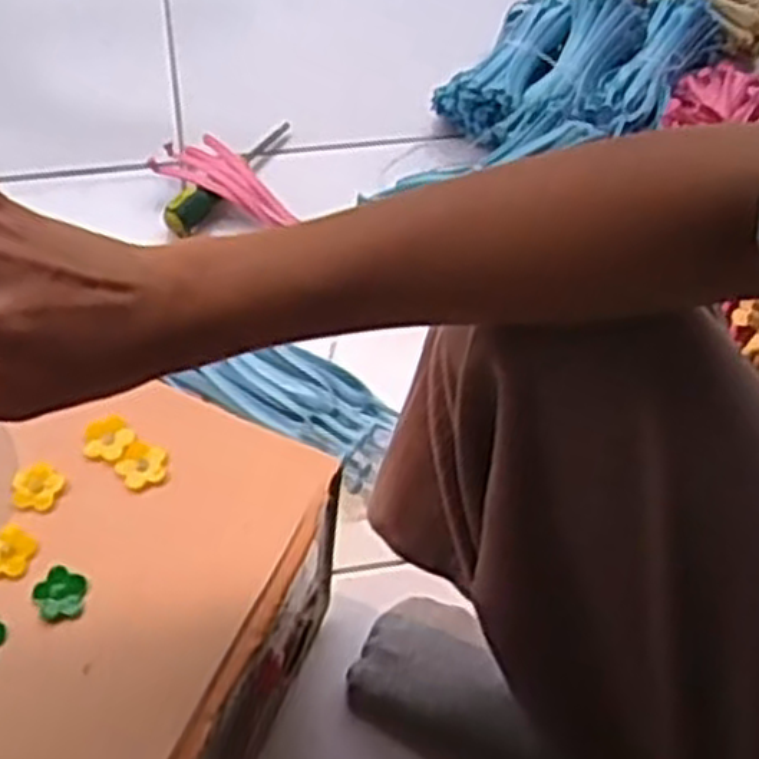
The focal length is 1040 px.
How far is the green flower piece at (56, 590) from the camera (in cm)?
46.5
